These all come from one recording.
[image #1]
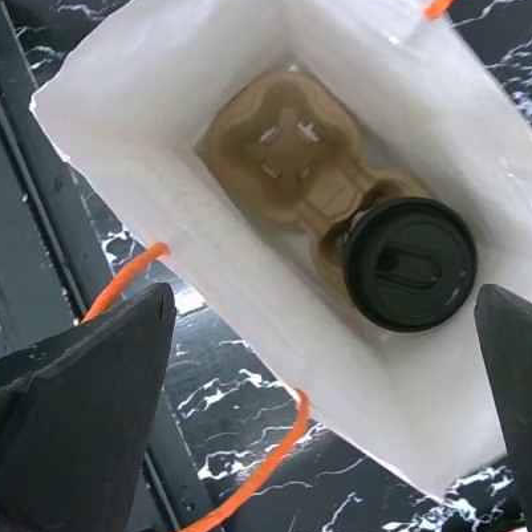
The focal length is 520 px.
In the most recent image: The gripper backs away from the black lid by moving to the left.
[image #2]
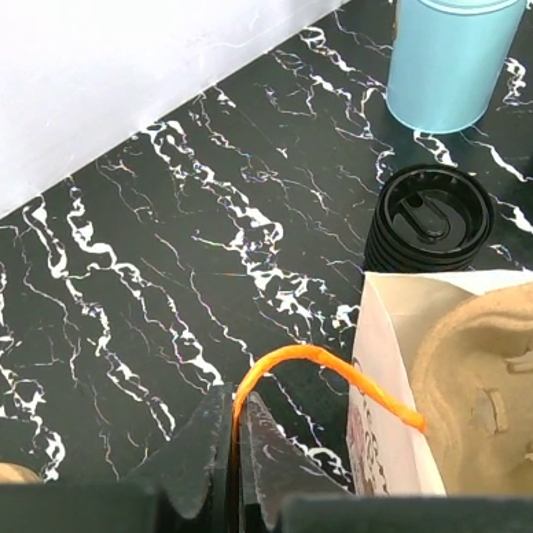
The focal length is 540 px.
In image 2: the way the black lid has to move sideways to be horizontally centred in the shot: left.
